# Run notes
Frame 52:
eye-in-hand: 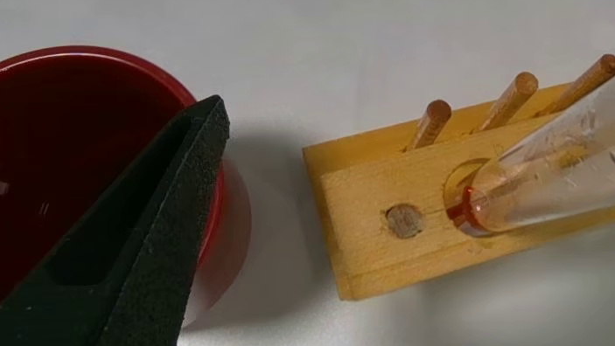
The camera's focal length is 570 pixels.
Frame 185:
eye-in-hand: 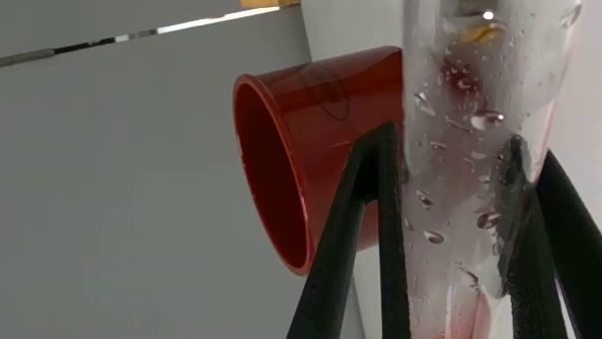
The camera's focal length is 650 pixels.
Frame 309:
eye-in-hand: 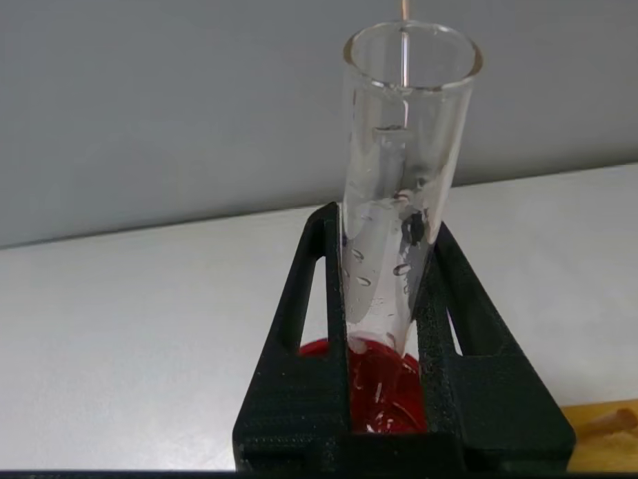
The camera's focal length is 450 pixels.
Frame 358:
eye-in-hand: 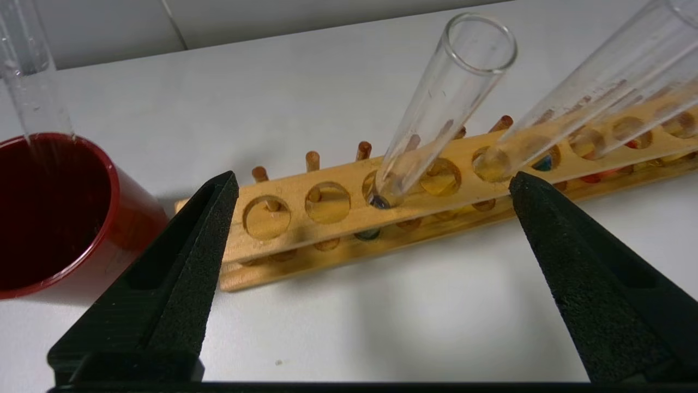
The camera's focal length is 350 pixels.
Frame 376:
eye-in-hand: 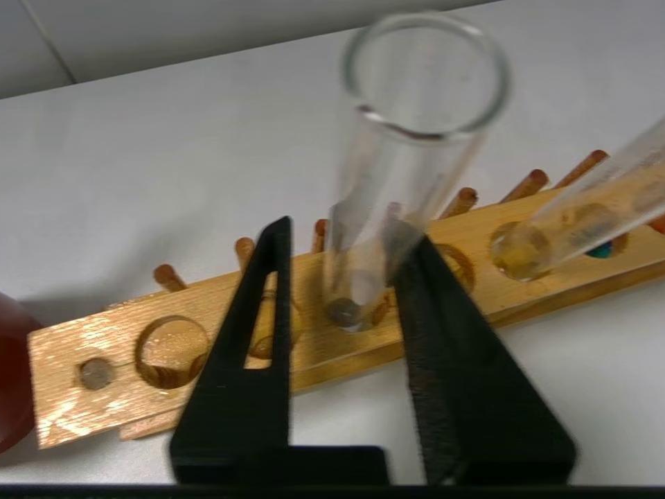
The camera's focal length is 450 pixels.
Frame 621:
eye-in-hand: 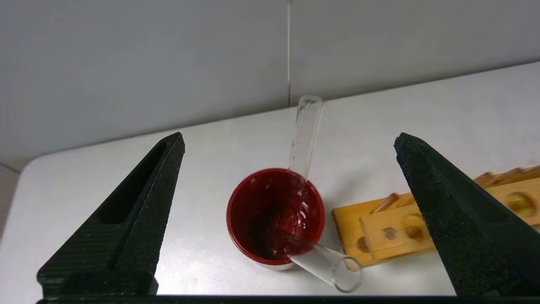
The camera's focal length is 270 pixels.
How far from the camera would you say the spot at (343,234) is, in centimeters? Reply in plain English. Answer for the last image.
28.9 centimetres from the camera.

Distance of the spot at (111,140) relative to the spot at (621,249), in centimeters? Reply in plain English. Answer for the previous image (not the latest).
Roughly 25.9 centimetres in a straight line.

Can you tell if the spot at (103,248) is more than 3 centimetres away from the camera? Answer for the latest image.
yes

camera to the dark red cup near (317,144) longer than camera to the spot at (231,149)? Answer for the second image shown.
no

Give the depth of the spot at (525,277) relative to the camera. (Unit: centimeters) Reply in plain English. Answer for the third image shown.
It's roughly 27.3 centimetres from the lens.

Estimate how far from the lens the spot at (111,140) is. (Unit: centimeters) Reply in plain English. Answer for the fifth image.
25.7 centimetres.

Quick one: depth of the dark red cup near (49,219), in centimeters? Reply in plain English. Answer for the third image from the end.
21.0 centimetres or so.

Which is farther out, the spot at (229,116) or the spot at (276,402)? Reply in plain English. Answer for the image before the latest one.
Probably the spot at (229,116).

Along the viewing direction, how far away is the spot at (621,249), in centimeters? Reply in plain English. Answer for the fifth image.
15.8 centimetres or so.

